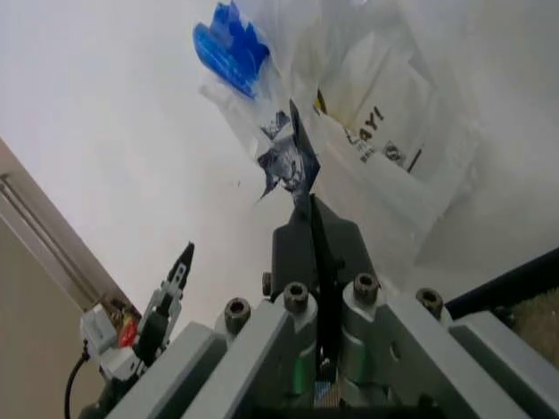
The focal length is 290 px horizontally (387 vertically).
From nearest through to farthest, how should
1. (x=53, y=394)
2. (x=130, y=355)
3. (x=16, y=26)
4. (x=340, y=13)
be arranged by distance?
(x=130, y=355) → (x=340, y=13) → (x=16, y=26) → (x=53, y=394)

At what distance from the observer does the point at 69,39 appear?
24.64 inches

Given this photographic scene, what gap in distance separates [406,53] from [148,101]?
0.508 meters

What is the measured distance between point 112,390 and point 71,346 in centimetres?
203.7

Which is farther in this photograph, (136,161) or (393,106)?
(136,161)

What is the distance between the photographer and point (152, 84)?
23.77 inches

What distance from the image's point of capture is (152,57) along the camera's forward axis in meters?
0.581

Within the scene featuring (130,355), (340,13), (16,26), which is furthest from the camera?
(16,26)

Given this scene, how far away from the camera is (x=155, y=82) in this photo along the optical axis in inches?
23.61

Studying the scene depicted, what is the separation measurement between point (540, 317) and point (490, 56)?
0.320m

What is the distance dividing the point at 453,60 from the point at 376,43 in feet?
0.368

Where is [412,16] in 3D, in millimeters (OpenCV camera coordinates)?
(191, -208, 417)

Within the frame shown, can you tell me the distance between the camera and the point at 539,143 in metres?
0.417

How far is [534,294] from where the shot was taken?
1.577 feet

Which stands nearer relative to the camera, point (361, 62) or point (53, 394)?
point (361, 62)

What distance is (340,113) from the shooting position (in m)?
0.471

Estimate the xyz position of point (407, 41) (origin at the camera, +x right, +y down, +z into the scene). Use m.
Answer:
(0.182, -0.179, 0.411)

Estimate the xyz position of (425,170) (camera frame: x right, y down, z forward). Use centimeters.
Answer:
(23.5, -4.7, 46.7)

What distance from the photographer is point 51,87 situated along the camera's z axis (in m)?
0.692

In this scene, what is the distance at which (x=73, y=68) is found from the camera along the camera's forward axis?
2.138 ft

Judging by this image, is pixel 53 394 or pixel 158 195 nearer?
pixel 158 195

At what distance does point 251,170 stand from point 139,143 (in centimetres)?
28.4

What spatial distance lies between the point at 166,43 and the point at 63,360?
6.543 feet
